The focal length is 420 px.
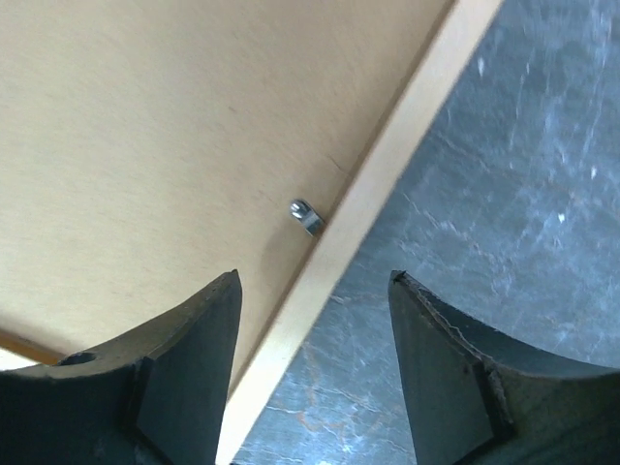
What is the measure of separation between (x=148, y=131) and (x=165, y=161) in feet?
0.044

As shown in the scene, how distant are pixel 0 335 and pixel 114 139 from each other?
3.98 inches

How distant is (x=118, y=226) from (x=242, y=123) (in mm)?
70

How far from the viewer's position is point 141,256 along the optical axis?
0.609ft

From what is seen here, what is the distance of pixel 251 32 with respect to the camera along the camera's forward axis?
16.5 centimetres

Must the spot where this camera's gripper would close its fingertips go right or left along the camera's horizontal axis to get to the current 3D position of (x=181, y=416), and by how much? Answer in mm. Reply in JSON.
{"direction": "left", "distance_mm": 28}

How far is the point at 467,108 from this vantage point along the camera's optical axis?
177 mm

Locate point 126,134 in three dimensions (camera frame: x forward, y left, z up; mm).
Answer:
(172, 75, 40)

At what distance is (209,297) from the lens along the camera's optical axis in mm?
113

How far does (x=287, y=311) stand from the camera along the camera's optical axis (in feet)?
0.578

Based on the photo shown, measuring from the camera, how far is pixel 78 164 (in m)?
0.174

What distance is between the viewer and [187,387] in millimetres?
89

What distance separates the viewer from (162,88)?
169mm

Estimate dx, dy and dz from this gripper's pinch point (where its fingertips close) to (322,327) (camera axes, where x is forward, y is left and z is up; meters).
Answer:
(0.051, -0.004, -0.028)

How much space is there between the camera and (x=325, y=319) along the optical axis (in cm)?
19.9

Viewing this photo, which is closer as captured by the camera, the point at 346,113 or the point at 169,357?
the point at 169,357

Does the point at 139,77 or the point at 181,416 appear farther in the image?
the point at 139,77

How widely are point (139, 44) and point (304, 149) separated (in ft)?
0.251

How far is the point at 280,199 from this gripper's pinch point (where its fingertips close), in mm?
47

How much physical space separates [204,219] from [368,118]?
8.2 cm

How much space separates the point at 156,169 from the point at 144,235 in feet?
0.098

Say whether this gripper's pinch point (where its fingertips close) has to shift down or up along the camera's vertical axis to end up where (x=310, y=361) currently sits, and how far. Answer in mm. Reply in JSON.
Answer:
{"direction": "down", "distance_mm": 46}

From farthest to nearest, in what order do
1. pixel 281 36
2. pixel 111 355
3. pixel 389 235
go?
pixel 389 235 → pixel 281 36 → pixel 111 355

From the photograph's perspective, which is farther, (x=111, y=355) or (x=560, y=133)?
(x=560, y=133)

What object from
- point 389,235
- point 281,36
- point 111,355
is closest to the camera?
point 111,355

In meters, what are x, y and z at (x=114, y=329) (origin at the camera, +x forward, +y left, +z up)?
(0.193, 0.090, -0.045)

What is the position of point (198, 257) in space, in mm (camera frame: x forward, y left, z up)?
(187, 49, -11)
